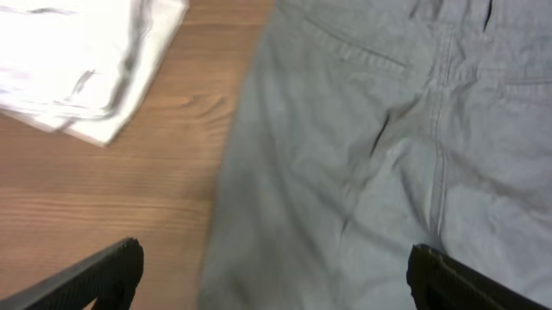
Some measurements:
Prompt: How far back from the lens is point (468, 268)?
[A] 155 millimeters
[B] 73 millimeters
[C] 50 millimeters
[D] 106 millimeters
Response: [B]

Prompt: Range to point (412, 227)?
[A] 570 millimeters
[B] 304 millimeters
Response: [B]

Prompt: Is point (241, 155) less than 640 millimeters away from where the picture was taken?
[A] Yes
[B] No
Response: [A]

